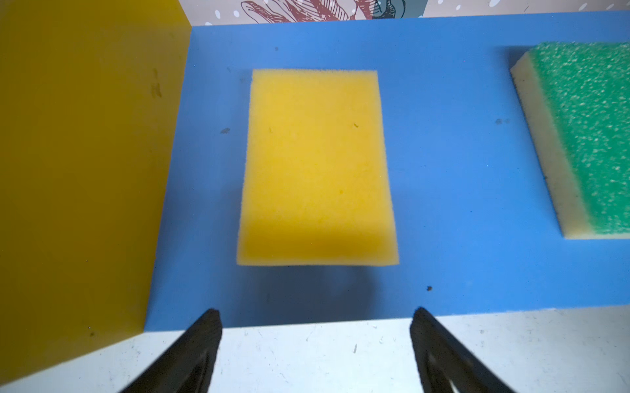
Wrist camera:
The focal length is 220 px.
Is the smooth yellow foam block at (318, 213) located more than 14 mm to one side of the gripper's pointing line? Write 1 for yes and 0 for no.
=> 1
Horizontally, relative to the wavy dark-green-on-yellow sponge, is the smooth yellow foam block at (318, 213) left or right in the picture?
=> left
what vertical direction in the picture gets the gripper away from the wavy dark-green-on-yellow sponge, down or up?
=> down
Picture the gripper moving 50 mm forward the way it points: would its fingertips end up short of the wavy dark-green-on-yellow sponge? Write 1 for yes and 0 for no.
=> 1
